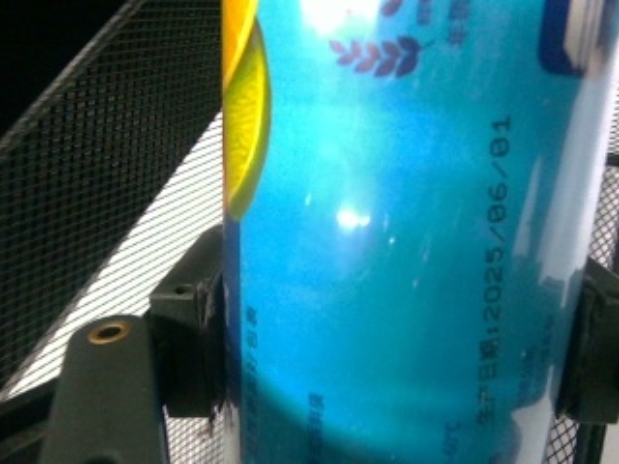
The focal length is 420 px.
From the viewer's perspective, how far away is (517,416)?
0.192 feet

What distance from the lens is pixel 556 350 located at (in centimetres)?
5.9

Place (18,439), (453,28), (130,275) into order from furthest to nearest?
(130,275) → (18,439) → (453,28)

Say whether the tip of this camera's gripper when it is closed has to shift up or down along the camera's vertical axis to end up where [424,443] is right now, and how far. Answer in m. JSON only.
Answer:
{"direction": "down", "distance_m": 0.023}

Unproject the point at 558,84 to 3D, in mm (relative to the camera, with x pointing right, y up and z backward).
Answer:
(27, 16, -44)

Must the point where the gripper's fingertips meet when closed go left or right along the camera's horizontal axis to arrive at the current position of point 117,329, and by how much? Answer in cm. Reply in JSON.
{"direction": "left", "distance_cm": 4.6}

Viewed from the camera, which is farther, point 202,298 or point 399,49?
point 202,298

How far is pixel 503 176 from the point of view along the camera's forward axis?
0.046m

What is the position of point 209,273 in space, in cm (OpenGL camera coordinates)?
(-1.8, -0.8, -7.8)

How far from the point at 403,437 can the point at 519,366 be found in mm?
19

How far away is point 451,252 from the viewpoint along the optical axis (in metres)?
0.048

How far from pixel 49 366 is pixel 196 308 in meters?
0.309

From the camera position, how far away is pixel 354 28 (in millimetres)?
45

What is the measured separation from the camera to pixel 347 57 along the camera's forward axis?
0.045 meters

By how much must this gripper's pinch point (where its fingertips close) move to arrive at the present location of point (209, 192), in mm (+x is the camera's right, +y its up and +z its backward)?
(-94, 38, -228)

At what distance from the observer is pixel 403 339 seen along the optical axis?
0.172 ft

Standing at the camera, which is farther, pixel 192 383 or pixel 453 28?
pixel 192 383

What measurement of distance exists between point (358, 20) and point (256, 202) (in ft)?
0.083

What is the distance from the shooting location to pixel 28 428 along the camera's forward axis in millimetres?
65

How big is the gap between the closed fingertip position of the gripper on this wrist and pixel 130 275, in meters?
0.262

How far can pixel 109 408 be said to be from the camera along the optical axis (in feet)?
0.171

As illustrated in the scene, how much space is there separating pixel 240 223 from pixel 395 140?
25 millimetres

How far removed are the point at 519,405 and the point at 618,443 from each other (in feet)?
0.454

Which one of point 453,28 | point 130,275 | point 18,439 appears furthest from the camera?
point 130,275

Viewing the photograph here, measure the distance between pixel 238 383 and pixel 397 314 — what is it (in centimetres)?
3.1

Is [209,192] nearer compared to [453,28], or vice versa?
[453,28]

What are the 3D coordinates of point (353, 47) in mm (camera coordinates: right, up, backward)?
(5, 20, -45)
